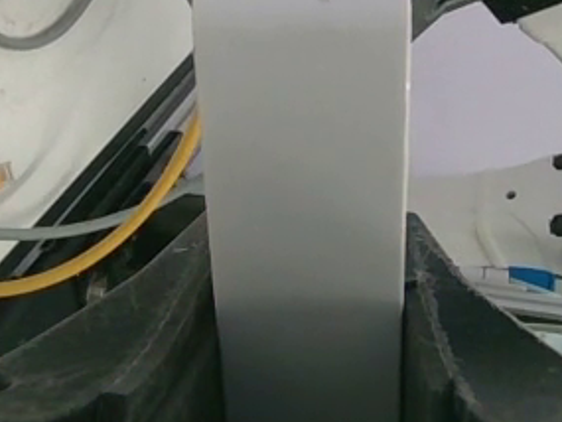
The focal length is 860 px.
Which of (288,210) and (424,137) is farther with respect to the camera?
(424,137)

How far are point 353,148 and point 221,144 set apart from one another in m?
0.014

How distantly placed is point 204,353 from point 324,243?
0.018m

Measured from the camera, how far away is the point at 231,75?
0.288 ft

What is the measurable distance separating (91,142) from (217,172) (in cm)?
52.0

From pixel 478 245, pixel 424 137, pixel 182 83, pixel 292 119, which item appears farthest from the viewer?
pixel 424 137

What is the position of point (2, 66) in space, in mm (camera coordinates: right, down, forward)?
(-152, -80, 476)

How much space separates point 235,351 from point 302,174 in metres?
0.025

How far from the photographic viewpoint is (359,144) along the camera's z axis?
0.091m

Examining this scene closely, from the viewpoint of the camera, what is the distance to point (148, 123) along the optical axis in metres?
0.688

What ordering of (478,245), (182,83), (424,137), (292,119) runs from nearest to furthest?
(292,119)
(478,245)
(182,83)
(424,137)

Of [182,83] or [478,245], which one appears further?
[182,83]

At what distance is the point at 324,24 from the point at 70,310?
1.734 ft

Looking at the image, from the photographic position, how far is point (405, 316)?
99mm

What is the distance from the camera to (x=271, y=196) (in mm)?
95

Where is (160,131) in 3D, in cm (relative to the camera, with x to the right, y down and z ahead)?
(-9.7, -6.7, 70.6)

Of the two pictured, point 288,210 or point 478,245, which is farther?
point 478,245

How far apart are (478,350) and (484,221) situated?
1.497 ft

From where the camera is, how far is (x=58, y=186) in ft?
1.831

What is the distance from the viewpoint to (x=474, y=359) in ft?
0.268

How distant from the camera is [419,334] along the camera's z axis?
0.091 metres

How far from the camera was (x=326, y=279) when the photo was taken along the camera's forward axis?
9.9 centimetres

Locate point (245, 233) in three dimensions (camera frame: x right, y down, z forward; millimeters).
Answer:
(-4, 2, 97)
